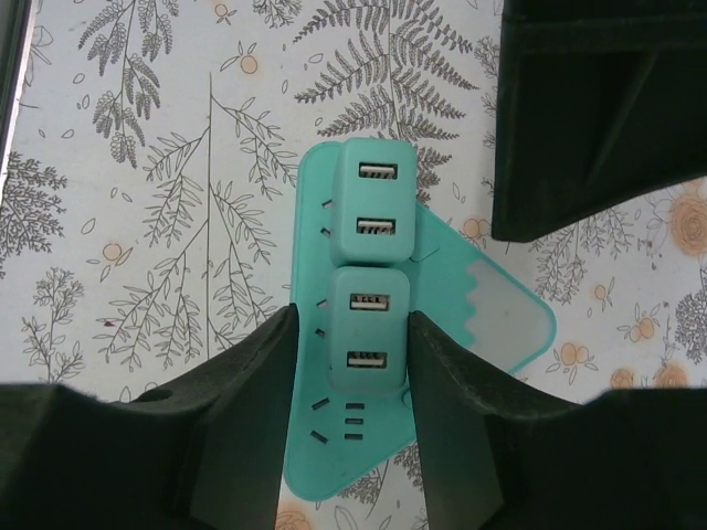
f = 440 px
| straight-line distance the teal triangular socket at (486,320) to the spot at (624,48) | 0.128 m |
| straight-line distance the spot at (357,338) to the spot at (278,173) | 0.106 m |
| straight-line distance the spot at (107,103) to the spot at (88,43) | 0.027 m |
